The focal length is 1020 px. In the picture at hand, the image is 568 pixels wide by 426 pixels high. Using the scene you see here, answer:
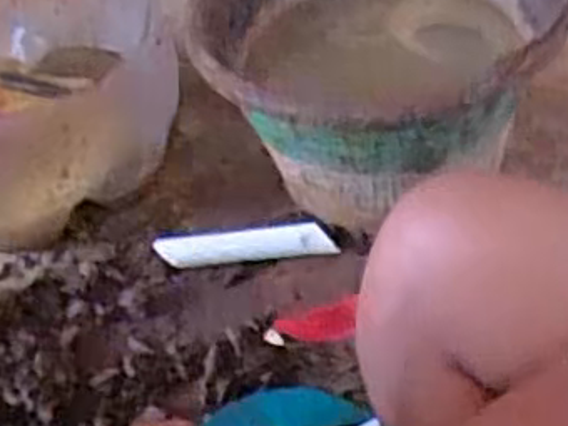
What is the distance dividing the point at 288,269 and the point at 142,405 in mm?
138

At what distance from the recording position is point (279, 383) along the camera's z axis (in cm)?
65.6

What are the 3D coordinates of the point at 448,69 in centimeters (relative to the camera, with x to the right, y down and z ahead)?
(12.0, -10.5, 72.9)

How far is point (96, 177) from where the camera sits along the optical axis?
28.80 inches

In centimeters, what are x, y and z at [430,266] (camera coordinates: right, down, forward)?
(7.4, 2.7, 50.7)

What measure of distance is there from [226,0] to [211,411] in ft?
1.009

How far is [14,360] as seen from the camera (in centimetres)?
68.4

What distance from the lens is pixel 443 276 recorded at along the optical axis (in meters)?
0.501

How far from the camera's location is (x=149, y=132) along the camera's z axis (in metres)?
0.754

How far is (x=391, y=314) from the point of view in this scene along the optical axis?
512mm

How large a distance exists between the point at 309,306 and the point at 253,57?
195mm

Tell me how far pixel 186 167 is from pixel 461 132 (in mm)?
253

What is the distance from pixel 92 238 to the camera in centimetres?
78.9

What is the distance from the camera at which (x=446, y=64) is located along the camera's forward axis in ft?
2.394

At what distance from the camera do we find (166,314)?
0.722m

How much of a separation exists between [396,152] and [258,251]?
0.453ft

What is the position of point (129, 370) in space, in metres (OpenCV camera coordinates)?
(-0.096, 0.101, 0.687)

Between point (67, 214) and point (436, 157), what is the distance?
271 millimetres
